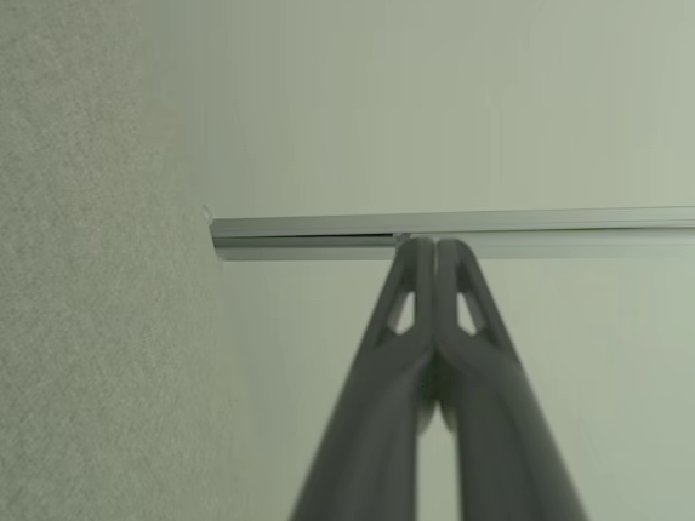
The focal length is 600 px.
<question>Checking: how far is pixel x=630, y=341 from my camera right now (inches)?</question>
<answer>32.3 in</answer>
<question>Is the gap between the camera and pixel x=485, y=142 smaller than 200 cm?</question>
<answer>yes</answer>
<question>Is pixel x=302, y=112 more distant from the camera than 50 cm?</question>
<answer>yes</answer>
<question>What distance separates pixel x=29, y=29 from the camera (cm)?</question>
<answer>24.9 cm</answer>
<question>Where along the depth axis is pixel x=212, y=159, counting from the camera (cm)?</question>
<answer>73.8 cm</answer>
